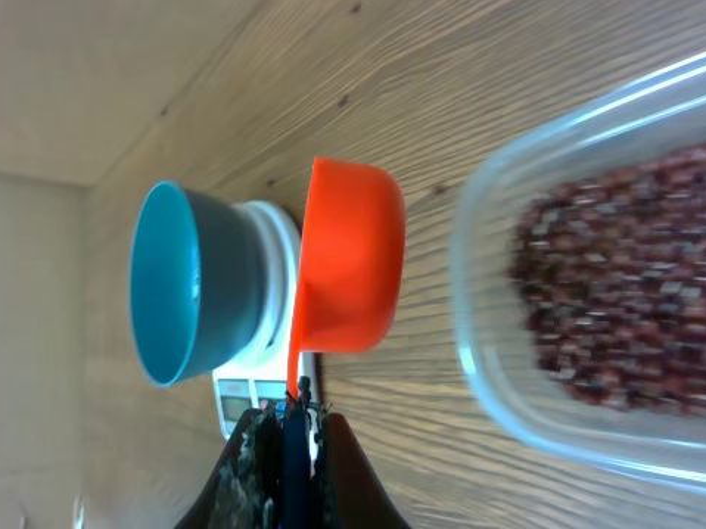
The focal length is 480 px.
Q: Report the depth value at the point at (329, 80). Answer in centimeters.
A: Its depth is about 38.9cm.
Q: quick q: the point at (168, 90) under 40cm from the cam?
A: No
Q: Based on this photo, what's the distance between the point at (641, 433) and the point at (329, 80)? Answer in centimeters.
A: Best guess: 32.2cm.
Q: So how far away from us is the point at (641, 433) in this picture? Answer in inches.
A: 7.0in, roughly.
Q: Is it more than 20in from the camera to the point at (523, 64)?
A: No
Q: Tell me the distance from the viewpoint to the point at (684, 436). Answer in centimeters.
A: About 17.5cm from the camera.
